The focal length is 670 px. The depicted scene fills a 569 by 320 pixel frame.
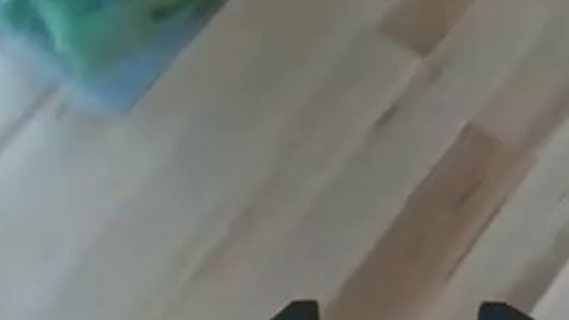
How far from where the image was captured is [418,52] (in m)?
0.405

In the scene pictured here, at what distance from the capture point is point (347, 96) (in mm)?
403

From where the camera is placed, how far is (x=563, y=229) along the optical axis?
13.66 inches

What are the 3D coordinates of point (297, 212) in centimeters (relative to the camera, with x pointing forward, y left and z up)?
(38.0, -0.8, -3.0)

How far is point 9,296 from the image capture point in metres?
0.394

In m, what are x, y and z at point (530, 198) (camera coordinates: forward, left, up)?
(0.357, -0.135, -0.021)

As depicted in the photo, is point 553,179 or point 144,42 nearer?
point 553,179

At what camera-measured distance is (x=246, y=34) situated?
43.4 centimetres

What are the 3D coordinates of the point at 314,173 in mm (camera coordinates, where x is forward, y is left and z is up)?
(388, -18, -8)

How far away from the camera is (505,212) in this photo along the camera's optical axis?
0.357 metres

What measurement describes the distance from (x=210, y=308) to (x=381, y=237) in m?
0.101

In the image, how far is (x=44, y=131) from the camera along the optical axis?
43.3 cm

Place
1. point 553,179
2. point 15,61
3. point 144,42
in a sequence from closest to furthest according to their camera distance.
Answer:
point 553,179, point 144,42, point 15,61

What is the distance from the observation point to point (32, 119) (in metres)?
0.438

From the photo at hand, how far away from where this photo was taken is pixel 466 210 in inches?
14.23

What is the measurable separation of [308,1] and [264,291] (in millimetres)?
186

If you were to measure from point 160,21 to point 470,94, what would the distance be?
0.185 m

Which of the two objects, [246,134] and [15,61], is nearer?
[246,134]

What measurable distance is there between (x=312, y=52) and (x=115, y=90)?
0.120m

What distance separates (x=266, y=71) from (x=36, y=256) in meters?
0.174

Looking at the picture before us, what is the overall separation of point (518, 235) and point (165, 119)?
0.219 m

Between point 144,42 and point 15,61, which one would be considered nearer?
point 144,42

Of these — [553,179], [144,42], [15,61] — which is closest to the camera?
[553,179]
